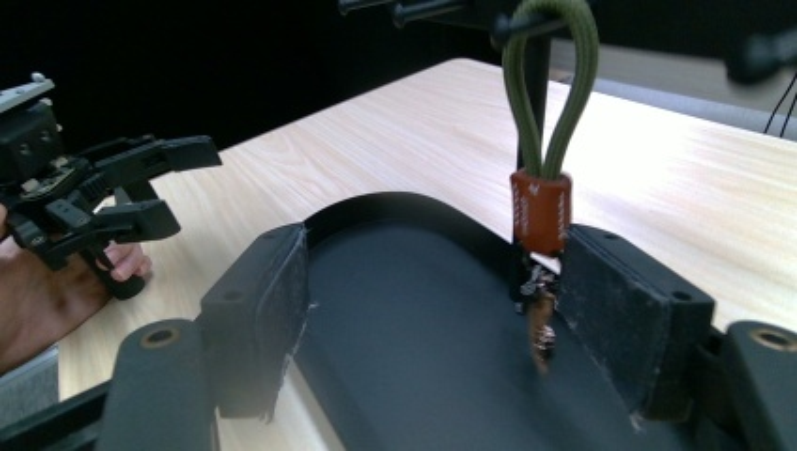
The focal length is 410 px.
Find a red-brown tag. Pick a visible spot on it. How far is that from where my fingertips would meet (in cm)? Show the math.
Where the fingertips would meet: pixel (430, 249), depth ≈ 11.2 cm
Red-brown tag: pixel (540, 196), depth ≈ 16.0 cm
Ahead = object depth - fingertip depth = 16.0 - 11.2 = 4.8 cm
Right of the fingertips ≈ 4.7 cm
Down from the fingertips ≈ -1.8 cm
Straight-line distance = √(ahead² + right² + down²) = √(4.8² + 4.7² + (-1.8)²) = 7.0 cm
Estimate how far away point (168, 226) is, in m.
0.23
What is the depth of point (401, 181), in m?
0.41
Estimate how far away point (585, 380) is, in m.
0.23
